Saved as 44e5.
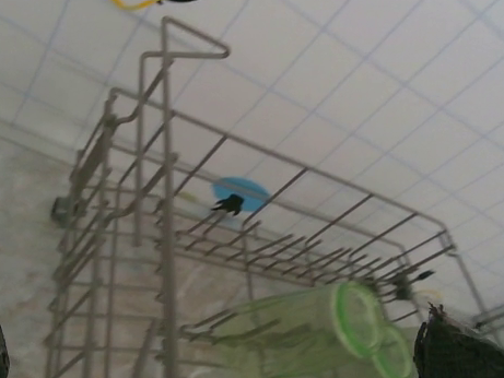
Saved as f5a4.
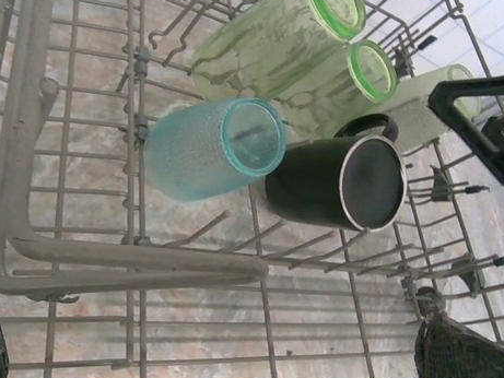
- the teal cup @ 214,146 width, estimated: 6.6 centimetres.
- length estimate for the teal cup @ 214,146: 11.4 centimetres.
